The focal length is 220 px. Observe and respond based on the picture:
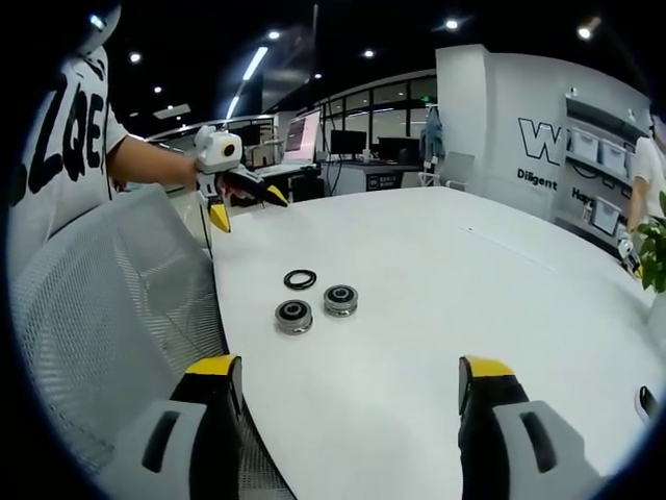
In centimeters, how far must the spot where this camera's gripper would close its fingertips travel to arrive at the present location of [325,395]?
7.4

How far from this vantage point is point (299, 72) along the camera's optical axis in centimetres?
56.5

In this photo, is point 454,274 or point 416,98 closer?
point 454,274

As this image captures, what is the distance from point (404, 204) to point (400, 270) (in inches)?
17.25

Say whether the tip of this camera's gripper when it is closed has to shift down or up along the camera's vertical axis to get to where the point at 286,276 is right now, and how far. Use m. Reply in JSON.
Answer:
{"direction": "up", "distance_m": 0.031}

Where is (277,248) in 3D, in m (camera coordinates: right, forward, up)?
(-0.128, 0.428, 0.016)

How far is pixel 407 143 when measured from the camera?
2617 mm

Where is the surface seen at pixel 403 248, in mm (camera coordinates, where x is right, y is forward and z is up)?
(121, 426, 16)

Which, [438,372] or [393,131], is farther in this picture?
[393,131]

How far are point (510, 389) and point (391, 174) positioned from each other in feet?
7.73

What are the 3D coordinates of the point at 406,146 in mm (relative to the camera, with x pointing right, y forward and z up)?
(781, 2365, 1335)

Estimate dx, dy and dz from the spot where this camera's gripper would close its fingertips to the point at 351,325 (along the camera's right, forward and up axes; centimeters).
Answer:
(0.7, 12.0, -1.7)

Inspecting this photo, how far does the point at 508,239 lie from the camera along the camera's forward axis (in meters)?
0.48

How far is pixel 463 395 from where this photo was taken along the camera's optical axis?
0.10 metres

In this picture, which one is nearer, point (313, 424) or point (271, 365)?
point (313, 424)

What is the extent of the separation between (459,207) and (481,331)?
2.101 feet

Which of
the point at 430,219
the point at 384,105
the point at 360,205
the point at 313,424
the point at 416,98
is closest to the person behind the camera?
the point at 313,424

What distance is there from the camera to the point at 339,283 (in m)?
0.32

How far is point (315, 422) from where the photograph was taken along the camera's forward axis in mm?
142

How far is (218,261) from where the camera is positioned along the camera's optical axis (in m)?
0.38

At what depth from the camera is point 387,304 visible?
278 mm

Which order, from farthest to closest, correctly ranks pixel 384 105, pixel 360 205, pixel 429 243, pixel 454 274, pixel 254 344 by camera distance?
1. pixel 384 105
2. pixel 360 205
3. pixel 429 243
4. pixel 454 274
5. pixel 254 344

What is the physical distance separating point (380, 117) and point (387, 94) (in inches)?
19.45

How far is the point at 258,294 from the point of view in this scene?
295mm

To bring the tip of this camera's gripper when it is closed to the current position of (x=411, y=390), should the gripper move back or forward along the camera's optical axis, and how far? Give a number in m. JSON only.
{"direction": "forward", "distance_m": 0.042}

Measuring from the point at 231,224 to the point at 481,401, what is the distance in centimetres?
64.0

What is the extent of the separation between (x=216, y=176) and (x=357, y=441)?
422 mm
